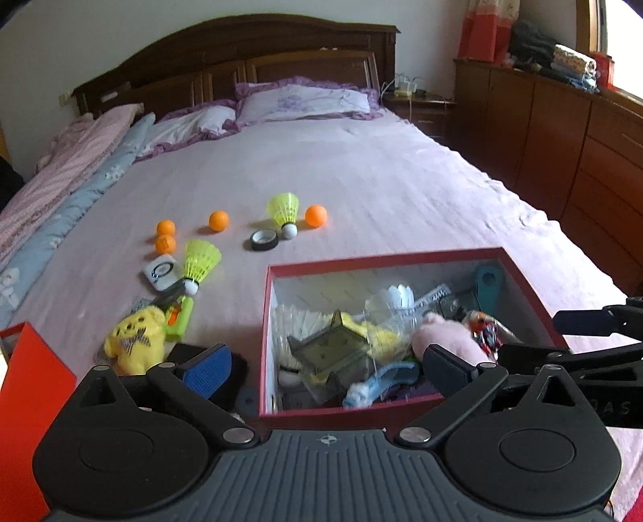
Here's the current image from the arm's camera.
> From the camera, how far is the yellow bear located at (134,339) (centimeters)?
Roughly 29.9 centimeters.
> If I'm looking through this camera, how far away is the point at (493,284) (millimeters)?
Roughly 318 millimeters.
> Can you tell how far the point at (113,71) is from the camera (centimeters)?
Roughly 116.1 centimeters.
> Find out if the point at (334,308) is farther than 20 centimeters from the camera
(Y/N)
Y.
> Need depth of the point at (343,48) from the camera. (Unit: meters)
Roughly 1.419 meters.
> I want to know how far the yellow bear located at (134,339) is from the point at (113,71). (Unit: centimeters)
Roughly 192.8 centimeters.
